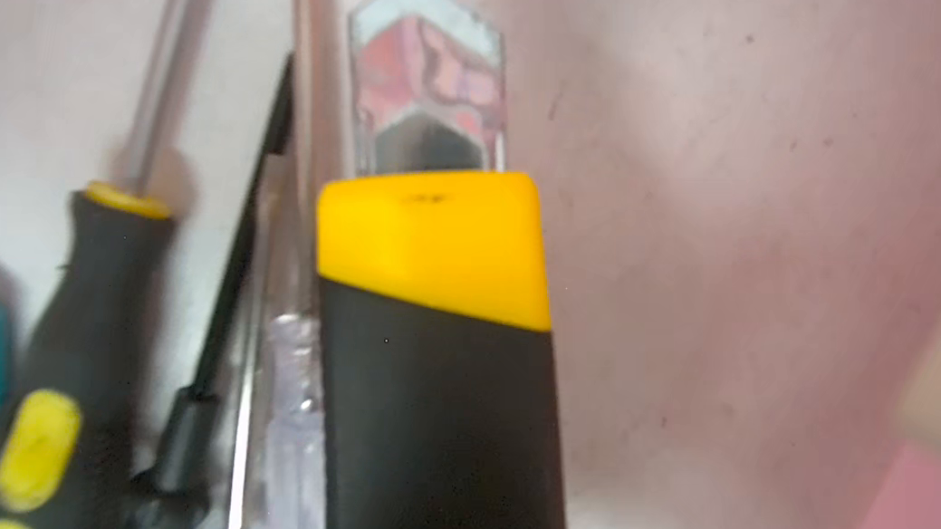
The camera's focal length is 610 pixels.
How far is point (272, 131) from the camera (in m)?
0.115
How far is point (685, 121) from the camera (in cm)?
11.2
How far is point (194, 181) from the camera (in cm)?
11.9
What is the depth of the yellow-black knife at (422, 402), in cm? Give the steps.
Actual size ≈ 3.0 cm
Opposite edges: (324, 404), (555, 400)
Size in the image = sqrt((555 - 324)^2 + (404 - 400)^2) = 231 px
Distance from the camera = focal length * actual size / size in the image = 610 * 3.0 / 231 = 7.9 cm
